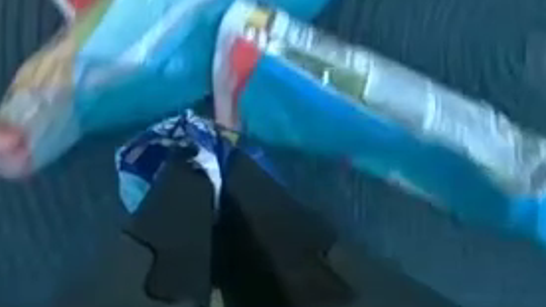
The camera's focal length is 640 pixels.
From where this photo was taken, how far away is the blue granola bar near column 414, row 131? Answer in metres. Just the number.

0.166

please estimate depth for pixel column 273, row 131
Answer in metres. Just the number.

0.164

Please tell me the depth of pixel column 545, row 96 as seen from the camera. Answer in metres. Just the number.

0.203

